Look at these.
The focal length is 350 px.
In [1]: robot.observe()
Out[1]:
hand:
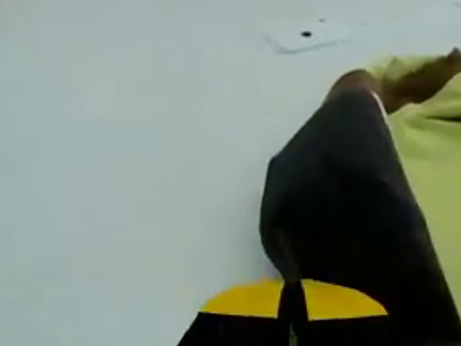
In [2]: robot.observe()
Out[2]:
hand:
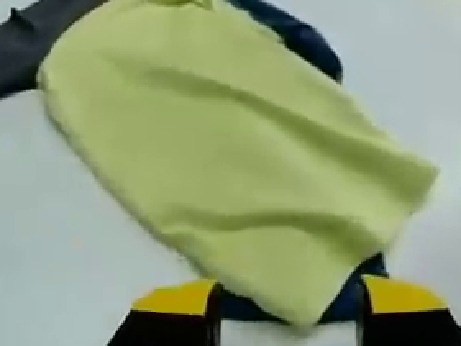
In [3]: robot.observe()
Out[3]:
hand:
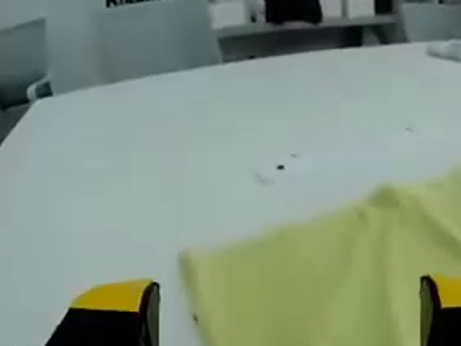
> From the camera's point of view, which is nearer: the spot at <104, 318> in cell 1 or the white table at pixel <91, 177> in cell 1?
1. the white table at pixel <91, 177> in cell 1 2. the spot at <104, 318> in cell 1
2. the spot at <104, 318> in cell 1
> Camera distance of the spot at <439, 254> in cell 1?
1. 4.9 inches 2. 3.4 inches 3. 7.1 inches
1. 4.9 inches
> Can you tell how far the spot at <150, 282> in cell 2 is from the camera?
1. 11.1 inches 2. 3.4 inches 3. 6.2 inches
3. 6.2 inches
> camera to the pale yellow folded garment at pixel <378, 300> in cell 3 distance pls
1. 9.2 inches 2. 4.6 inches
1. 9.2 inches
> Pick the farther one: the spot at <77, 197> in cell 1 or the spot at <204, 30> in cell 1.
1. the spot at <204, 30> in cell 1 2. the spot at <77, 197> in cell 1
1. the spot at <204, 30> in cell 1
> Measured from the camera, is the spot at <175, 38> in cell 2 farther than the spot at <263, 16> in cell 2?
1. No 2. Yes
1. No
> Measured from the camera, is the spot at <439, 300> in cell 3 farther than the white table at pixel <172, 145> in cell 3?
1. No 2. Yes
1. No
